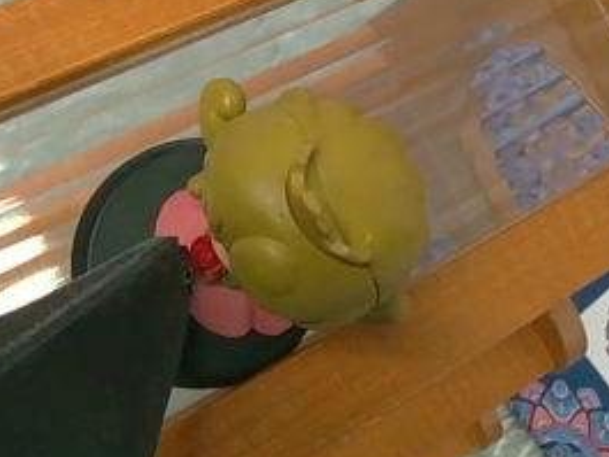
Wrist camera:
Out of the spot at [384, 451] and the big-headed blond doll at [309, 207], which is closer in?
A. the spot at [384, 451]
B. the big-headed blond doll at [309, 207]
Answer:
B
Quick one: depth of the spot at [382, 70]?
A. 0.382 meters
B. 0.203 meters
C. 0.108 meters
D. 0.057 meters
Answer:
B
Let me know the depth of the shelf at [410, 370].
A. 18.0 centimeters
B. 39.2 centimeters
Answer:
A
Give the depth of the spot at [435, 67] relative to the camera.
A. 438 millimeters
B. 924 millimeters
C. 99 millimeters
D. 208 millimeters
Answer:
D
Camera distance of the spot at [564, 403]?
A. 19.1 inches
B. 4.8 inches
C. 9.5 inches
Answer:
A
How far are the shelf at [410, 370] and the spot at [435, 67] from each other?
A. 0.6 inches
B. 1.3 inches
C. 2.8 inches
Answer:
C
